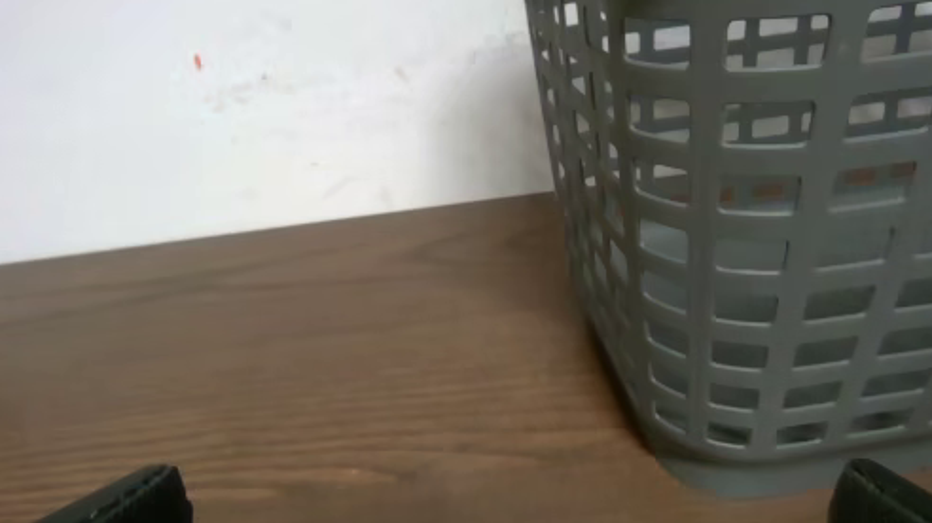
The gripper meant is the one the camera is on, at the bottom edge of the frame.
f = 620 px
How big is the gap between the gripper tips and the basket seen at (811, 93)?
5.7 in

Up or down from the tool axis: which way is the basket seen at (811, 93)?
up

